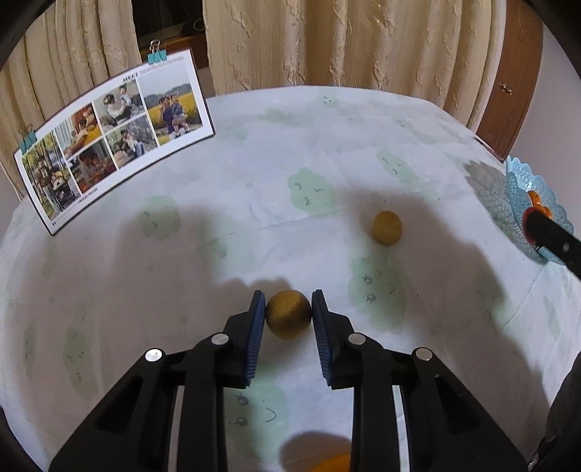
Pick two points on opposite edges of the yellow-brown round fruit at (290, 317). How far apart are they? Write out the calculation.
True size: about 2.6 cm
Opposite edges: (277, 292), (299, 335)
Apparent size = sqrt((299 - 277)^2 + (335 - 292)^2) = 48 px
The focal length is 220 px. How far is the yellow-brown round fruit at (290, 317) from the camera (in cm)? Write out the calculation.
Distance = focal length * true size / apparent size = 220 * 2.6 / 48 = 11.9 cm
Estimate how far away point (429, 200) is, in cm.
20.7
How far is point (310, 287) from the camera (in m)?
0.15
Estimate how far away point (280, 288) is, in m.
0.15
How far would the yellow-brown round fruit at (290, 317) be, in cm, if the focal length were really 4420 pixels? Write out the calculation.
Distance = focal length * true size / apparent size = 4420 * 2.6 / 48 = 239.4 cm
